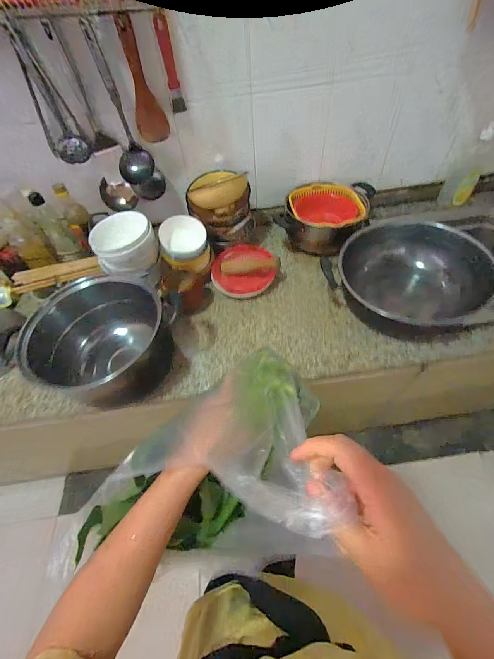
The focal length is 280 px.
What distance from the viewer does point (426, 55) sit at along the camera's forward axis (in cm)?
73.4

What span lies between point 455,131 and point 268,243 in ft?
2.152

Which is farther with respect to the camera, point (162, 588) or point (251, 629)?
point (162, 588)

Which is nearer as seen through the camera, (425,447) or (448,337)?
(448,337)

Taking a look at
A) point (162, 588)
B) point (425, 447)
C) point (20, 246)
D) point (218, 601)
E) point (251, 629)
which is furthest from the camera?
point (425, 447)

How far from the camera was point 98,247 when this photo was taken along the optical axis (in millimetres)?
676

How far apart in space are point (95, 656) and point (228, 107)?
1.009 metres

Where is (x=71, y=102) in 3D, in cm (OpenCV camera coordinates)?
(-40.7, -52.7, 65.2)

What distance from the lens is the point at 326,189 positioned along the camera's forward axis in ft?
2.924

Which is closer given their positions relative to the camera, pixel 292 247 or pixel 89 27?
pixel 89 27

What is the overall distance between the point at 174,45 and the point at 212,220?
0.363 meters

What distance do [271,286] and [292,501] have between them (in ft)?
2.135

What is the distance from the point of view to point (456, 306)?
0.699 metres

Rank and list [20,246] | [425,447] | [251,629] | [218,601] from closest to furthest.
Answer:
[251,629] < [218,601] < [20,246] < [425,447]

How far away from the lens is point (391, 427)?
1486mm

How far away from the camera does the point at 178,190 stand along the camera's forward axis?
2.721 feet

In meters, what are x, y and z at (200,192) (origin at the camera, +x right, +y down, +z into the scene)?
(-0.124, -0.364, 0.745)

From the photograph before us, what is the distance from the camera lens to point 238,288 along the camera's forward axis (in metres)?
0.858

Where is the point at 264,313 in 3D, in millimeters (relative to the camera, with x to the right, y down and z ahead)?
(46, -42, 752)

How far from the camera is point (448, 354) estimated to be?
0.655 metres

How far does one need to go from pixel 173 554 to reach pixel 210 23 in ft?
3.711

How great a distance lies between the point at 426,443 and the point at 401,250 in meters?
1.182

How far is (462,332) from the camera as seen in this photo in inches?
26.78
